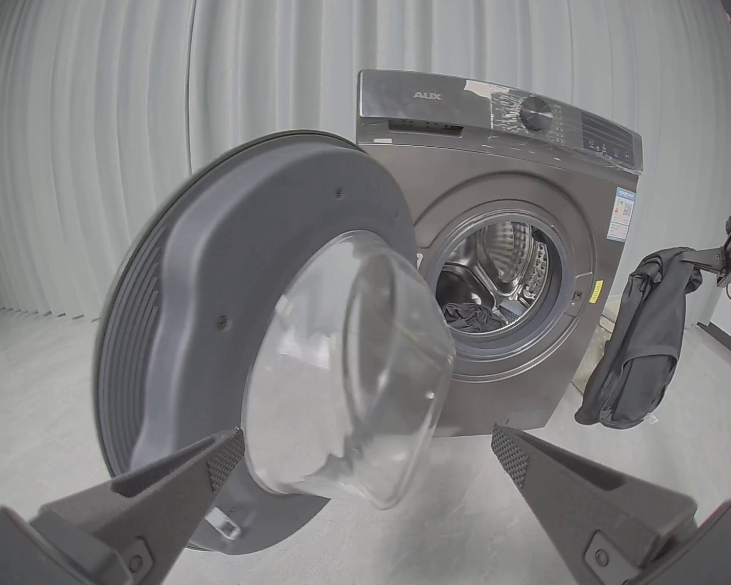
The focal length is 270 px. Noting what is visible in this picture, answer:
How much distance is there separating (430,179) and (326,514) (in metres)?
0.720

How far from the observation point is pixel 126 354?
10.2cm

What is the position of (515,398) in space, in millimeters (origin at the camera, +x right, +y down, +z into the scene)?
(393, 274, 609)

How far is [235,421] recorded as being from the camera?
147mm

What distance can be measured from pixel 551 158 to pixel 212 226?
1.709 ft

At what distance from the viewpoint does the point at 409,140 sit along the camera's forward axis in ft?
1.274

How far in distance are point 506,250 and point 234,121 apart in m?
1.017

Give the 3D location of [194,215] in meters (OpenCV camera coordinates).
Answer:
(-0.086, -0.040, 0.117)

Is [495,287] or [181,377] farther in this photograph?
[495,287]

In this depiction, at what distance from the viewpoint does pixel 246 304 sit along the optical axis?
14.2 cm

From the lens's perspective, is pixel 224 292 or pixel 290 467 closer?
pixel 224 292

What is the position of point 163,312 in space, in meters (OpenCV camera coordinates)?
(-0.103, 0.010, 0.115)

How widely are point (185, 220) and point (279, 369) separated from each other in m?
0.107

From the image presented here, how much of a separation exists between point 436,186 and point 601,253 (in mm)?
395

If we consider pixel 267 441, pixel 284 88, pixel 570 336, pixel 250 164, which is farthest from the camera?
pixel 284 88

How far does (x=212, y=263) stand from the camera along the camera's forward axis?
11.8 centimetres

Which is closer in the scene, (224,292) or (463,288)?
(224,292)

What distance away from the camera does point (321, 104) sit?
2.572 feet

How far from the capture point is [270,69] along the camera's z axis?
0.714 meters

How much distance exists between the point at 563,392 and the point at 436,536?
0.499 m

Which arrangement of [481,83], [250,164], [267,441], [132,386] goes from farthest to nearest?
[481,83] > [267,441] > [250,164] > [132,386]

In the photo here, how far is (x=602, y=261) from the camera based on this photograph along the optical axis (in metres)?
0.453

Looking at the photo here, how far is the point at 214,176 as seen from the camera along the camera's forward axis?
0.127 m
